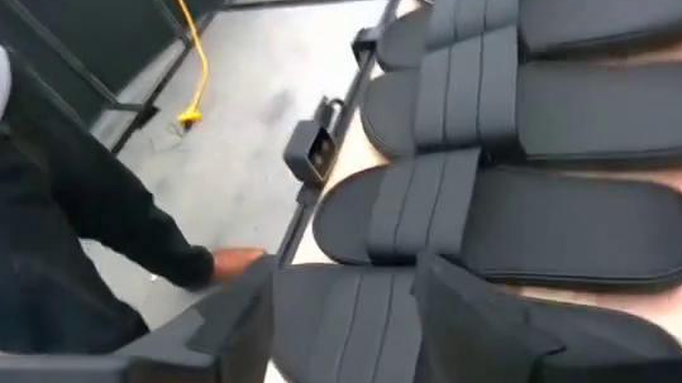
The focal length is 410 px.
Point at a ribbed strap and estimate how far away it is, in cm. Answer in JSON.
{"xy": [468, 72], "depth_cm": 33.0}
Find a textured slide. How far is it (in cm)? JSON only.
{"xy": [535, 228], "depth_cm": 27.7}
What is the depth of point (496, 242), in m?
0.280
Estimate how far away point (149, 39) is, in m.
2.299
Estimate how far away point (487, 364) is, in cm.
7.1
